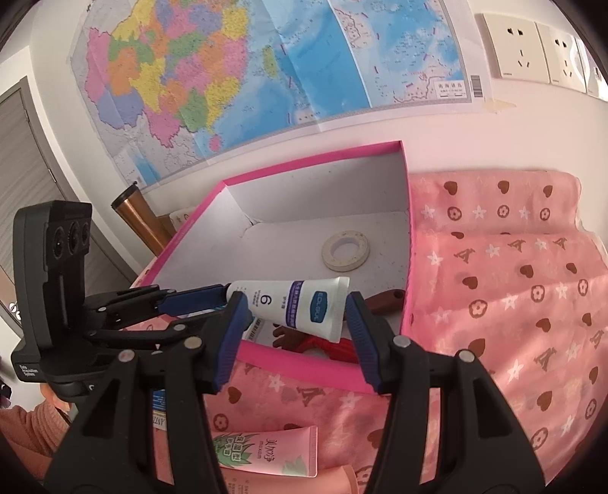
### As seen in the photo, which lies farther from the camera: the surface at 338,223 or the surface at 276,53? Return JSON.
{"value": "surface at 338,223"}

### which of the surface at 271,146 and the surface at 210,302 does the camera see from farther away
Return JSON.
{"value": "surface at 271,146"}

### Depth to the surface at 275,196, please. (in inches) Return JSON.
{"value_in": 14.3}

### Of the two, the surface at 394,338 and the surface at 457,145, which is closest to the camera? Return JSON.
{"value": "surface at 394,338"}

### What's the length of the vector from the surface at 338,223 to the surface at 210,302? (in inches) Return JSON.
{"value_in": 8.8}

